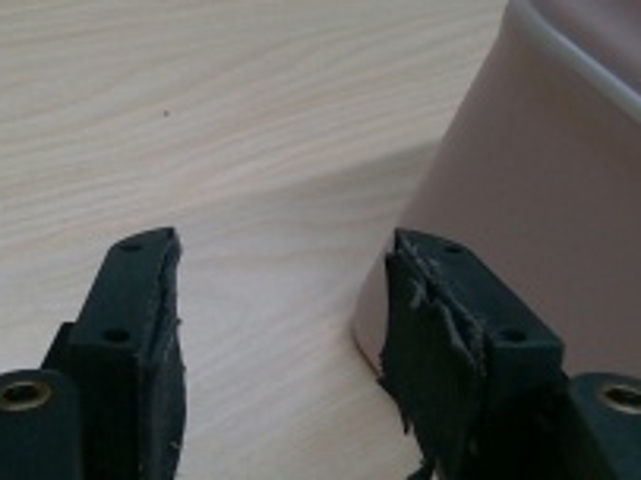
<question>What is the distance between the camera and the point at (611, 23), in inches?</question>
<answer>About 5.8 in.</answer>
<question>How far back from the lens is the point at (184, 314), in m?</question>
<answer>Approximately 0.233 m.</answer>
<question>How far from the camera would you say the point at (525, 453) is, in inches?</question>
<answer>Around 3.1 in.</answer>
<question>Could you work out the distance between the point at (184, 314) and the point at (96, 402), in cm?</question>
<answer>approx 16.3 cm</answer>
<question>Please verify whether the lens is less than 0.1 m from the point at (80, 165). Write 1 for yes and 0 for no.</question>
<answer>0</answer>
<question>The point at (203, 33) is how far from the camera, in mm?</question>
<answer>That's 349 mm.</answer>
